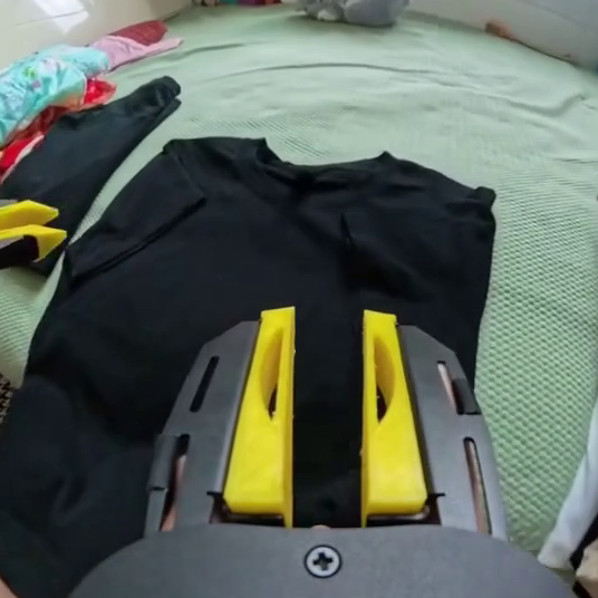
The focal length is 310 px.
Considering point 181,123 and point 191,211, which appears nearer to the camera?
point 191,211

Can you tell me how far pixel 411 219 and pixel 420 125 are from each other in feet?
0.710

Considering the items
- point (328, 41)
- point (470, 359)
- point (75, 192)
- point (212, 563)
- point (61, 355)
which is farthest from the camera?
point (328, 41)

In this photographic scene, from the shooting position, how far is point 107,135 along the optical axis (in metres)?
0.440

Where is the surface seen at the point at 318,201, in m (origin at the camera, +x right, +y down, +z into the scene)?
(0.019, -0.104, 0.325)

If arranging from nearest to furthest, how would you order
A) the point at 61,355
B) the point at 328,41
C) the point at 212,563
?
the point at 212,563 < the point at 61,355 < the point at 328,41

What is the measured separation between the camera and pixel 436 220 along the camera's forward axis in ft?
0.924

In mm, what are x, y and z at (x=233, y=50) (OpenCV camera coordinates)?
(-189, -657, 685)

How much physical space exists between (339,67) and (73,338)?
0.656 meters

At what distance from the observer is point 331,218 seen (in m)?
0.312

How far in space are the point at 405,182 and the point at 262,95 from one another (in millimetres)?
336

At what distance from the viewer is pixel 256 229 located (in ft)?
1.045

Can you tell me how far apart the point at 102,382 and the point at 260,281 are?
7.02 inches

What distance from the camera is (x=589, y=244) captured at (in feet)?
0.843

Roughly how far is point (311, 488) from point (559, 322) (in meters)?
0.257

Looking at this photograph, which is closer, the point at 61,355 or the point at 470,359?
the point at 470,359

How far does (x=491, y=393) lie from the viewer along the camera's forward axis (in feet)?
0.661

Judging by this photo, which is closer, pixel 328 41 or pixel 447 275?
pixel 447 275

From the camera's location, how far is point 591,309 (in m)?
0.221

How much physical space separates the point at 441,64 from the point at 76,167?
772 mm

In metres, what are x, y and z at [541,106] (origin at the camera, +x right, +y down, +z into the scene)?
(0.483, -0.415, 0.455)

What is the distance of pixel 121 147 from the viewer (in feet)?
1.388

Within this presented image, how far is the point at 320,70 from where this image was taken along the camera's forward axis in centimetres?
54.0
